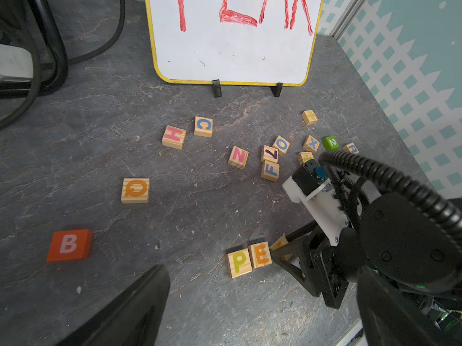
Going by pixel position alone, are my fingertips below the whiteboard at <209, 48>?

Yes

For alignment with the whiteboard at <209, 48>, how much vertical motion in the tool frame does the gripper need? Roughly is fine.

110mm up

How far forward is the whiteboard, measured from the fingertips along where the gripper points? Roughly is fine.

338mm

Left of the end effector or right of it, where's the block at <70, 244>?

Left

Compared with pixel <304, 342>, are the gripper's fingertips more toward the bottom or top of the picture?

Top

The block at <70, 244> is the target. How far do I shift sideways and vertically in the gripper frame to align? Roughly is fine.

208mm left, 78mm down

